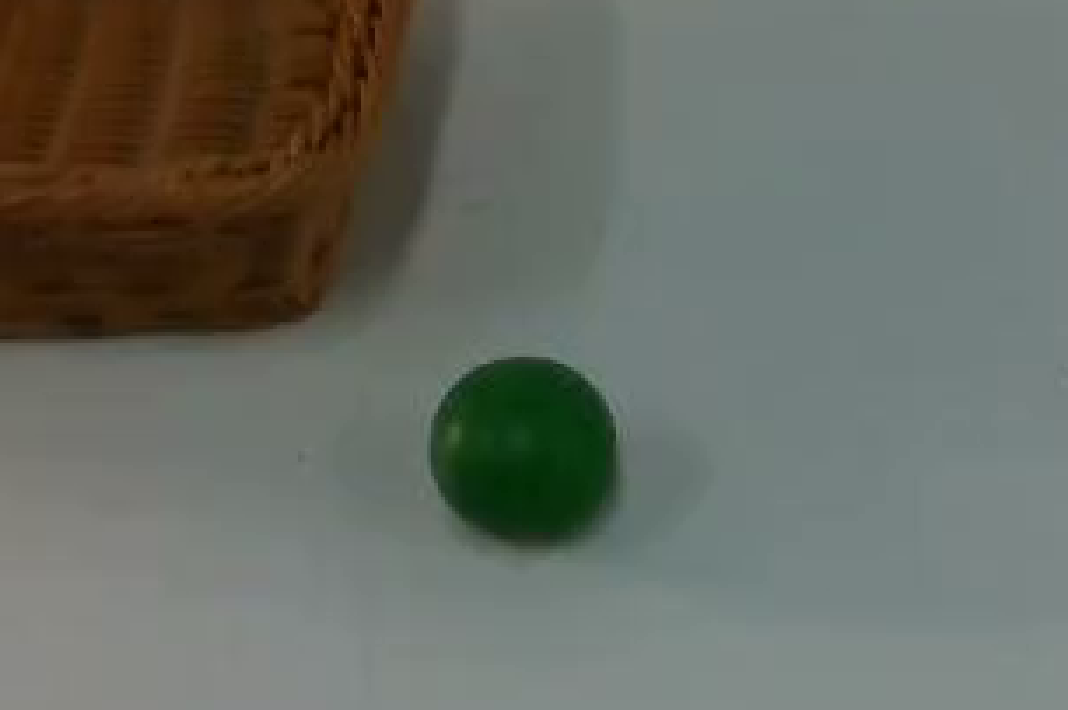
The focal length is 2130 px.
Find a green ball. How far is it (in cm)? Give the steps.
Location: (519, 428)
Opposite edges: (432, 449), (614, 449)
Size in the image = 614 - 432 = 182 px
Physical size ≈ 4.3 cm
Depth = focal length × physical size / size in the image = 2130 × 4.3 / 182 = 50.3 cm
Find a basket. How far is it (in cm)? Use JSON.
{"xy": [15, 61], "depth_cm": 63.5}
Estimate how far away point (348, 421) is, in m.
0.55
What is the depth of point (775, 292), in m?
0.57
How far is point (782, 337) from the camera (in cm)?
56.2
